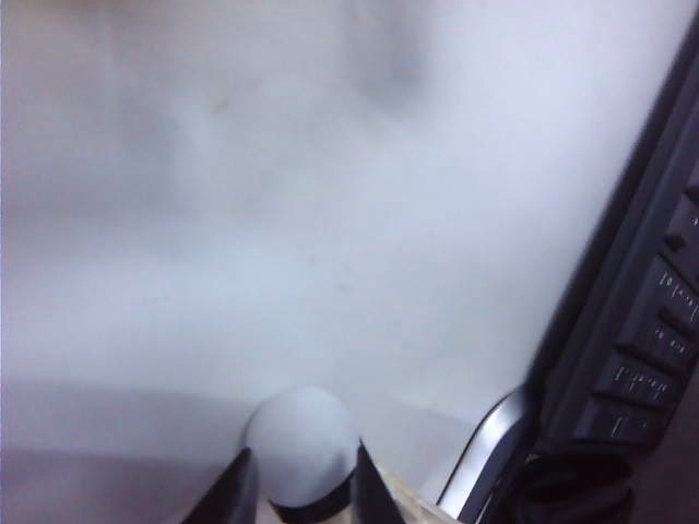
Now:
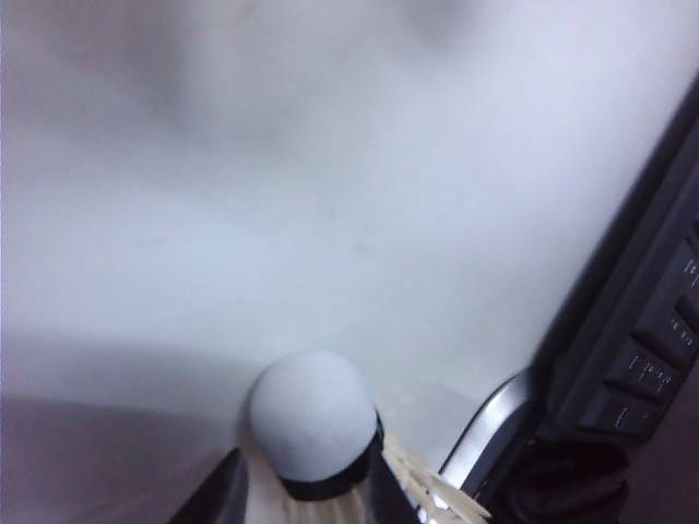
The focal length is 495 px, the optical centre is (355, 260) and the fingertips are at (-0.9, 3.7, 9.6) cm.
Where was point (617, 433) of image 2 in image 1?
[616, 443]
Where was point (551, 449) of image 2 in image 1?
[552, 462]
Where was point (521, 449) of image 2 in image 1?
[520, 466]
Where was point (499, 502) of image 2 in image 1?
[506, 517]
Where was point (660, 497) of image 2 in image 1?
[671, 504]
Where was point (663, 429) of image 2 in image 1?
[670, 436]
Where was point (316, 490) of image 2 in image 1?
[307, 513]
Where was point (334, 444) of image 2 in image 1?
[320, 475]
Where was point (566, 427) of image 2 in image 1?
[559, 439]
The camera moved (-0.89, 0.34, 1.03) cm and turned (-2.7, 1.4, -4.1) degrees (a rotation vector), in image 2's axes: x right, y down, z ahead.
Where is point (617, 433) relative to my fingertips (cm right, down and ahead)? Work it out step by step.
In image 1: (616, 443)
Lens distortion: small
With the camera's turn undone = (616, 443) rotated by (2.7, -1.4, 4.1) degrees = (584, 432)
Parallax in x = 584 - 617 = -33 px
Pixels from centre = 584 - 355 = 229 px
Depth = (focal length · move right - pixels from centre · move ahead) / parallax = (495 · (-0.89) - 229 · 1.03) / (-33) = (-440.55 - 235.87) / (-33) = -676.42 / (-33) = 20.5 cm
Right of the camera = (x - centre x) · depth / focal length = (617 - 355) · 20.5 / 495 = 10.9 cm
Down from the camera = (y - centre y) · depth / focal length = (433 - 260) · 20.5 / 495 = 7.2 cm
From the fingertips = (right, down, depth) - fingertips = (10.9, 7.2, 20.5) - (-0.9, 3.7, 9.6) = (11.8, 3.5, 10.9) cm
Between the fingers? no
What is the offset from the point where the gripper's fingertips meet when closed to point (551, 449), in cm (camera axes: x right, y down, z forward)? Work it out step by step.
In image 1: (552, 462)
Lens distortion: small
With the camera's turn undone = (552, 462) rotated by (2.7, -1.4, 4.1) degrees = (521, 446)
Parallax in x = 521 - 551 = -30 px
Pixels from centre = 521 - 355 = 166 px
Depth = (focal length · move right - pixels from centre · move ahead) / parallax = (495 · (-0.89) - 166 · 1.03) / (-30) = (-440.55 - 170.98) / (-30) = -611.53 / (-30) = 20.4 cm
Right of the camera = (x - centre x) · depth / focal length = (551 - 355) · 20.4 / 495 = 8.1 cm
Down from the camera = (y - centre y) · depth / focal length = (449 - 260) · 20.4 / 495 = 7.8 cm
From the fingertips = (right, down, depth) - fingertips = (8.1, 7.8, 20.4) - (-0.9, 3.7, 9.6) = (9.0, 4.1, 10.8) cm
Between the fingers? no
